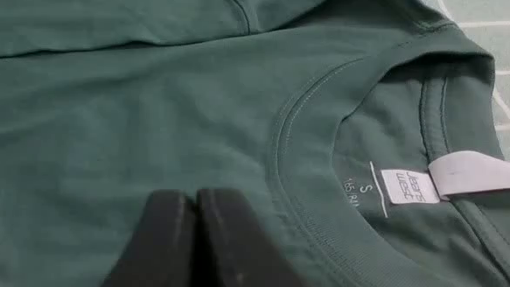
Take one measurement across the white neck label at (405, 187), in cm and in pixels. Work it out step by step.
Physical span ≈ 1.9 cm
Endpoints: (385, 187), (434, 187)
Apparent span = 434 - 385 = 49 px
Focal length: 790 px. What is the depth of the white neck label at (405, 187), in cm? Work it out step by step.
Depth = focal length · physical span / apparent span = 790 · 1.9 / 49 = 30.6 cm
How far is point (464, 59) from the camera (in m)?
0.38
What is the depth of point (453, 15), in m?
0.42
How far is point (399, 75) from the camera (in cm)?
38.2
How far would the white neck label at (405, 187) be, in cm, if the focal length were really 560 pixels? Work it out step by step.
Depth = focal length · physical span / apparent span = 560 · 1.9 / 49 = 21.7 cm
